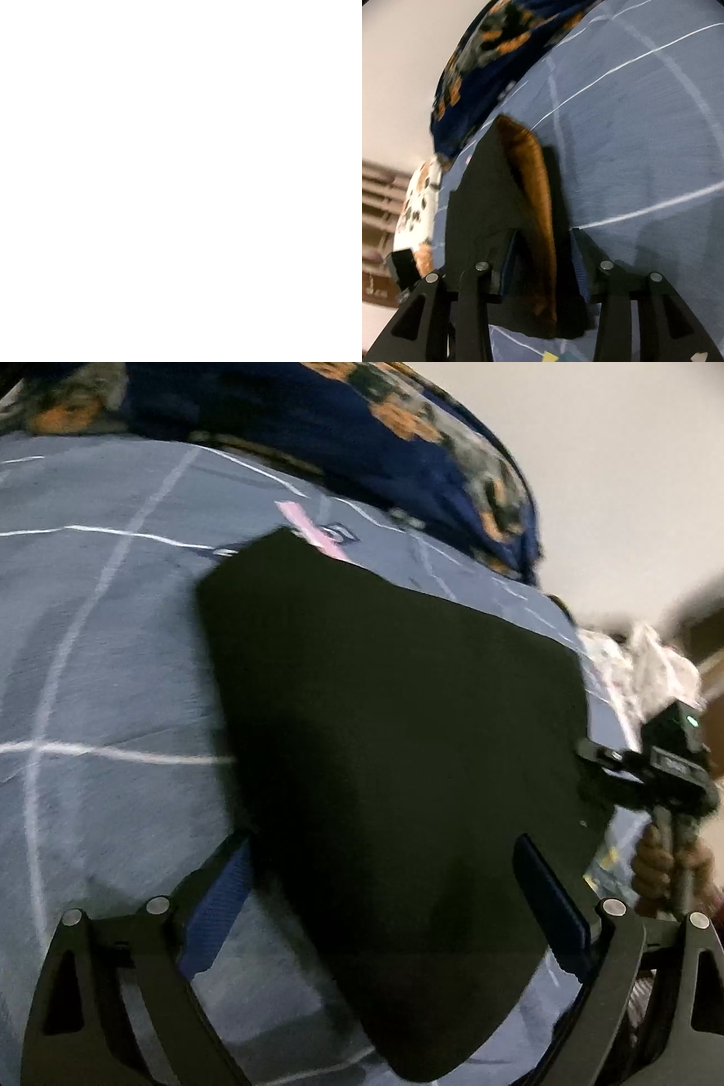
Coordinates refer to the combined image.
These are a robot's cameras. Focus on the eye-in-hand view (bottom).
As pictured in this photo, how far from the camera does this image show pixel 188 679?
0.125 metres

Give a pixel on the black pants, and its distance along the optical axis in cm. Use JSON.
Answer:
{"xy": [386, 718], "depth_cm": 14.3}

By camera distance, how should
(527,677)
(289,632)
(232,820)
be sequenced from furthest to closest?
(527,677), (289,632), (232,820)

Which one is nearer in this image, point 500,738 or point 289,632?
point 289,632

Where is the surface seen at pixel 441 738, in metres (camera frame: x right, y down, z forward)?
(0.037, 0.007, 0.159)

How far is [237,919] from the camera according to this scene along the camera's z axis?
0.096 m

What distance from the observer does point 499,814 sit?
0.537 ft

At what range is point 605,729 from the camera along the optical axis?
0.469 m

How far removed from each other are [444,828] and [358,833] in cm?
4.2

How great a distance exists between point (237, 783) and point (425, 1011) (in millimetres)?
114

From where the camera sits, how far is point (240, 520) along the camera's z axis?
7.28 inches

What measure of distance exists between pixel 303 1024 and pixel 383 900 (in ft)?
0.193

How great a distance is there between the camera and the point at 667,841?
0.693 ft

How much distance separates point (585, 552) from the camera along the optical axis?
63.6cm

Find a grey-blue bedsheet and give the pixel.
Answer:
[79,674]

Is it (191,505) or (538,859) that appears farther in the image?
(191,505)

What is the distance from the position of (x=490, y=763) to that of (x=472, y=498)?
0.318 m

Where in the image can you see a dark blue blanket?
(364, 429)

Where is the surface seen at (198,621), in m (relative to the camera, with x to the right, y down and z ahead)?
(-0.075, -0.047, 0.139)

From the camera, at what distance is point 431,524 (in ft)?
1.132
